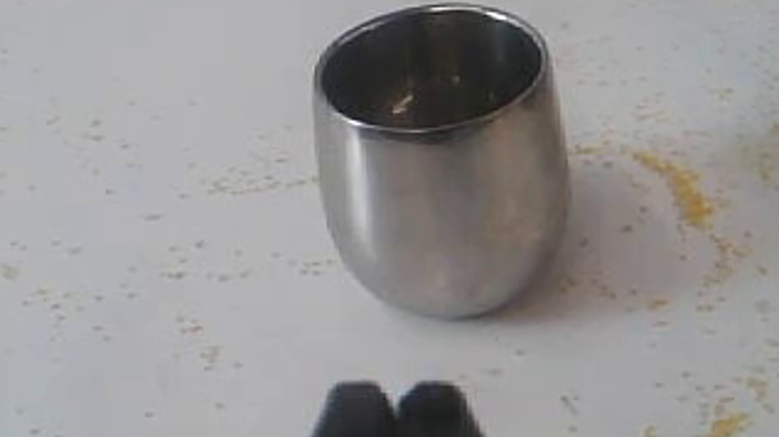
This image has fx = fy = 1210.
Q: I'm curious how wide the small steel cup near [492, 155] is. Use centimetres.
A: 6.8 cm.
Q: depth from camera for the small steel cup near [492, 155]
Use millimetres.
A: 312 mm.
